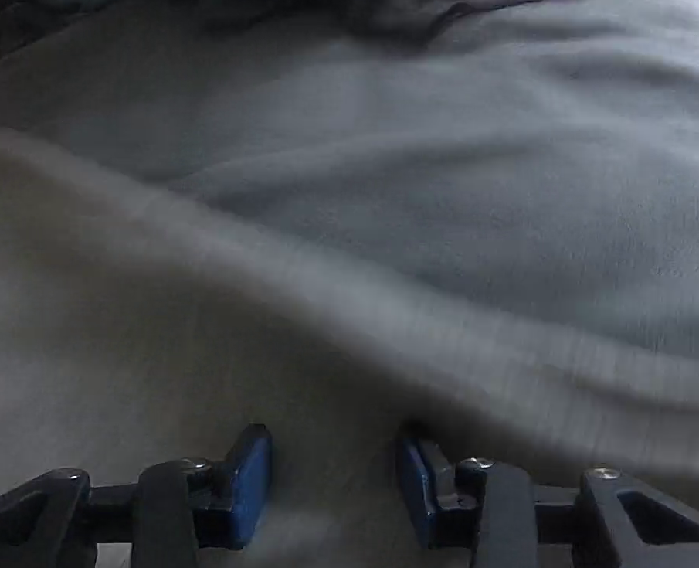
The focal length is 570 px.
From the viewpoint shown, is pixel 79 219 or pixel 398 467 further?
pixel 79 219

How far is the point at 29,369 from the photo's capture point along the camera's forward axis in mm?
169

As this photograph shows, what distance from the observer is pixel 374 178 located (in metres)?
0.214

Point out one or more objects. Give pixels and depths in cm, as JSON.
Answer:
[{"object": "grey garment", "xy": [48, 311], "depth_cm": 18.2}, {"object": "bed", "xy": [689, 141], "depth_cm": 21.0}]

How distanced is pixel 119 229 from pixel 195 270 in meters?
0.041

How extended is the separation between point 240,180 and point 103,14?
33.9 cm

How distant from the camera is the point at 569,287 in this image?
0.163 metres

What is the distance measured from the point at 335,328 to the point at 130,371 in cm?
6.7

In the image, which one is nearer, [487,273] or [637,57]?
[487,273]

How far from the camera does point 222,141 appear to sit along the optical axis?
0.830 ft

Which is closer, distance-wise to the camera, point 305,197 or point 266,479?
point 266,479

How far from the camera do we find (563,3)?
0.326 metres

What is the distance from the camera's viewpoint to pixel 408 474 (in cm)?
11.1

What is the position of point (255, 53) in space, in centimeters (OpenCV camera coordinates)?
(-5.5, -13.7, 32.0)

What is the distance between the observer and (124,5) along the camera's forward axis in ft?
1.447

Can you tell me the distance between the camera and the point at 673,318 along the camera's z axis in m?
0.148

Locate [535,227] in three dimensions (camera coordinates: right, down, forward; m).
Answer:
(0.062, -0.019, 0.184)

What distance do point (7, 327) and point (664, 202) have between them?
0.240m
